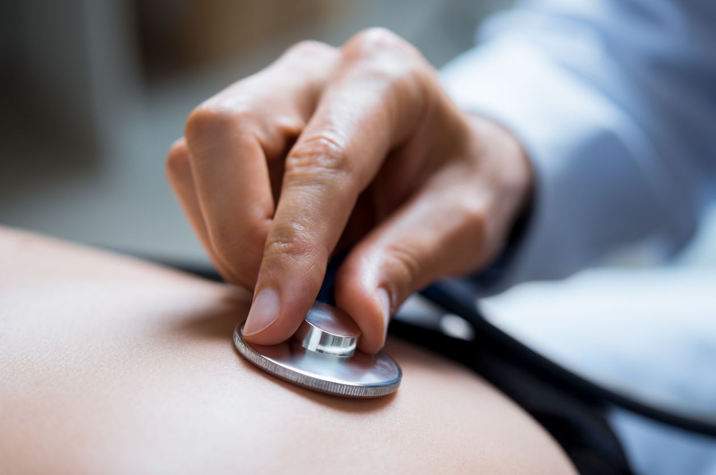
Pixel <402, 224> and the silver metal disc differ in depth, and the closer of them is the silver metal disc.
Pixel <37, 408> appears at a camera distance of 24.1 centimetres.
Measured from the camera, pixel <255, 100> sits behind pixel <281, 293> by 4.4 centimetres.
The silver metal disc near <323, 368> lies at a distance from pixel <402, 224> of about 8.4 centimetres.
